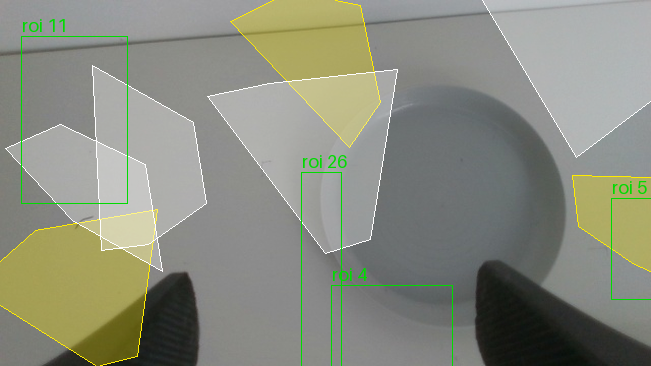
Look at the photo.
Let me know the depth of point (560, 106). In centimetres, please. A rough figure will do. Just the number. 41
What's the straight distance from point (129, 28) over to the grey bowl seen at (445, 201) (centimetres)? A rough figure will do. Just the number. 30
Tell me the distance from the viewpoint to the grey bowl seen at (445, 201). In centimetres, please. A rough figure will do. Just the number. 38
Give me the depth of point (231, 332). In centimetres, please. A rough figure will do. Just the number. 34
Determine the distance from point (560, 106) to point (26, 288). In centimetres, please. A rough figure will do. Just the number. 46
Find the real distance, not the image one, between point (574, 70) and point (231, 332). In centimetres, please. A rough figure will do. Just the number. 37
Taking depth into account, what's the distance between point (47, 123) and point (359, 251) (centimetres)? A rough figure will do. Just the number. 28
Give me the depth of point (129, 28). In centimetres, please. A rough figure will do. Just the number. 40
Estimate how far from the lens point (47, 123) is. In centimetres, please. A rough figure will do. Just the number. 39
